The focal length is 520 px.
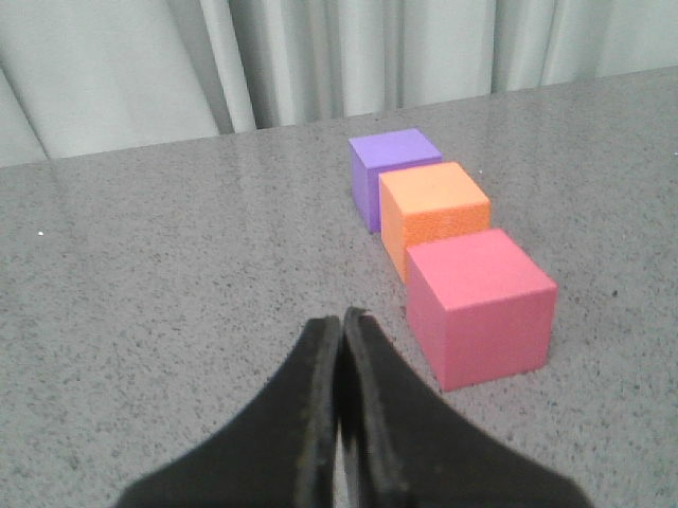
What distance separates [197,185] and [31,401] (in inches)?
10.52

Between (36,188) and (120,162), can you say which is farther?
(120,162)

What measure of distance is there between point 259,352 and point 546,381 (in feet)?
0.545

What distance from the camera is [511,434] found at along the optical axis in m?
0.259

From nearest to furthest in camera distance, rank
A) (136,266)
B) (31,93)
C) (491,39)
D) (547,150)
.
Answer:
(136,266), (547,150), (31,93), (491,39)

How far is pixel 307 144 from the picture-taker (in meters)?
0.590

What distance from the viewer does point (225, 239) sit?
435 mm

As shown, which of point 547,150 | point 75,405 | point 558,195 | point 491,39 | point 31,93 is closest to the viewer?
point 75,405

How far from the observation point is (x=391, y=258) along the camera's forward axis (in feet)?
1.289

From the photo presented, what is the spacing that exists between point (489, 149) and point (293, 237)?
0.240 metres

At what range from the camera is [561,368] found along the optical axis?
0.953 ft

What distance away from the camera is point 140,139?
62.4 centimetres

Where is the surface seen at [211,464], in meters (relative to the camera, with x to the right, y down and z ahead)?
(-0.015, 0.028, 0.063)

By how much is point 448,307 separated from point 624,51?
623 millimetres

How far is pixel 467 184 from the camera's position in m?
0.357

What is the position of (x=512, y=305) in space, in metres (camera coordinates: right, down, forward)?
(0.086, 0.037, 0.260)

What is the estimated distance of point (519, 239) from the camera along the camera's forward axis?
0.399 m

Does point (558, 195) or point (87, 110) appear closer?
point (558, 195)

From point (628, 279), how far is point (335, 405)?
0.317 meters

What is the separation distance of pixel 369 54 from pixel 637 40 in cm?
36.9

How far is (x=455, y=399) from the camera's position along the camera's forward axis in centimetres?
27.9

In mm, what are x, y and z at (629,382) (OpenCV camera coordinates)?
(154, 81, 279)

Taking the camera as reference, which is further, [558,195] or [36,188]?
[36,188]
